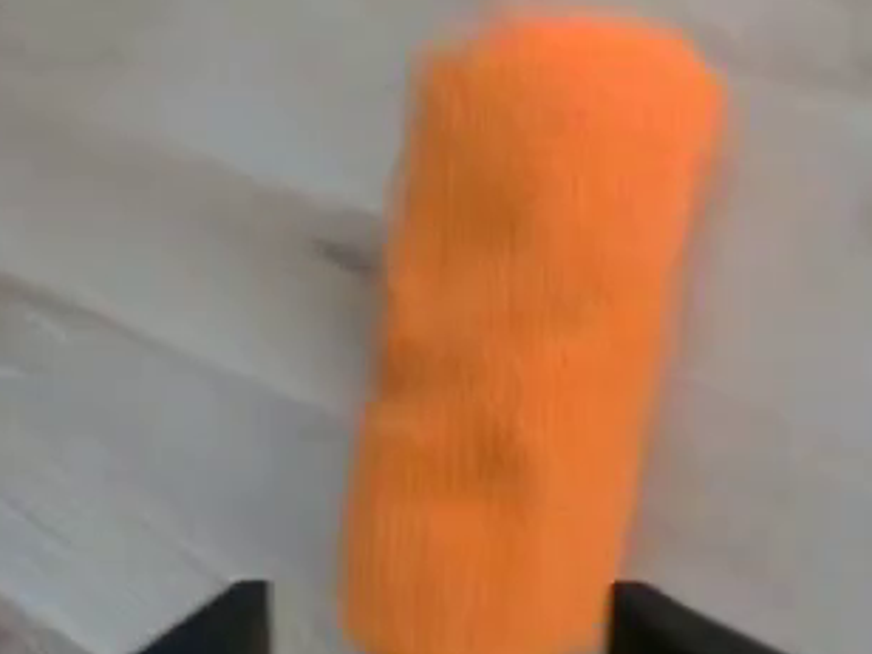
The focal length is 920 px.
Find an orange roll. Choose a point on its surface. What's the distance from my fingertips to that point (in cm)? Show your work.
Where the fingertips would meet: pixel (446, 620), depth ~ 10.9 cm
Orange roll: pixel (564, 114), depth ~ 13.4 cm
Ahead = object depth - fingertip depth = 13.4 - 10.9 = 2.5 cm
Right of the fingertips ~ 2.0 cm
Down from the fingertips ~ -7.0 cm
Distance = sqrt(ahead**2 + right**2 + down**2) = sqrt(2.5**2 + 2.0**2 + (-7.0)**2) = 7.7 cm
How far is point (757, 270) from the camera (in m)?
0.162
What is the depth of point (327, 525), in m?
0.208
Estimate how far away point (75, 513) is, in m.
0.241
